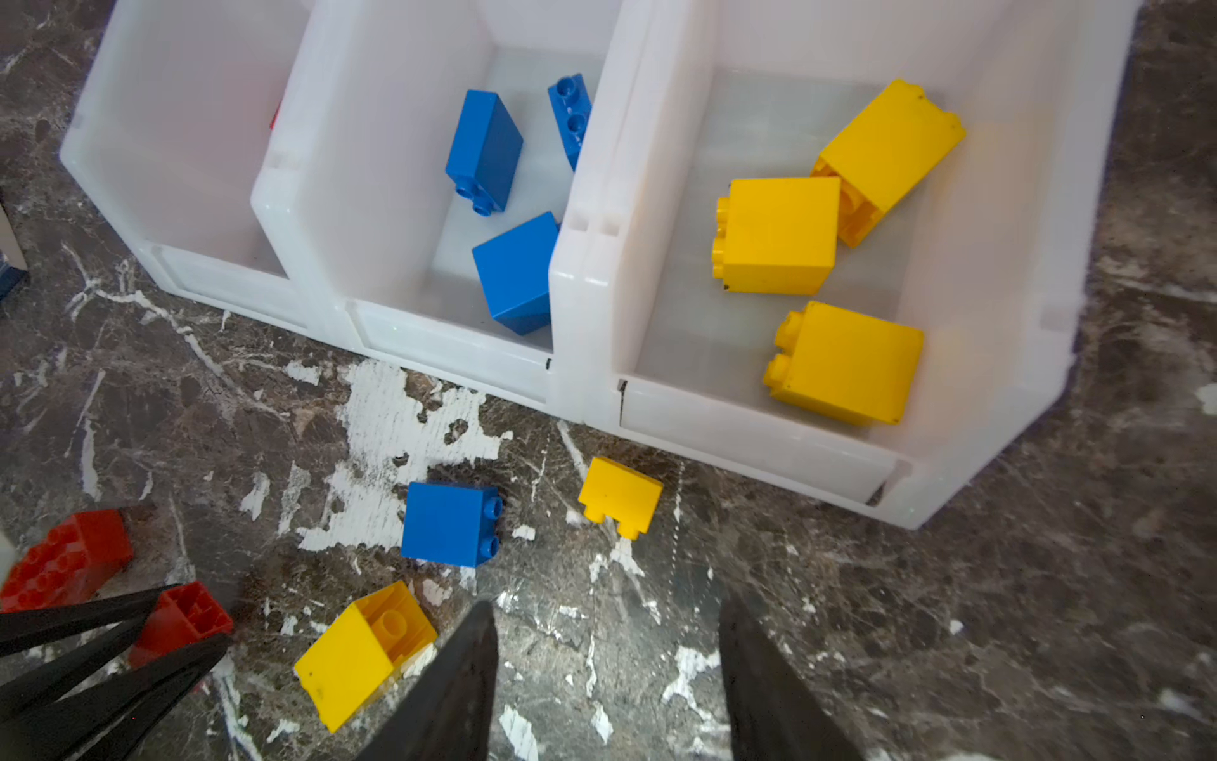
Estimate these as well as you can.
Question: If this photo were flipped top-to-bottom, would the blue lego at (488, 144) appear to the left or right of the yellow brick at (902, 136)? Format: JSON
Answer: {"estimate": "left"}

Question: From the camera, which is not to the right of the other, the small yellow lego at (382, 630) or the yellow brick at (902, 136)? Format: JSON
Answer: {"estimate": "the small yellow lego"}

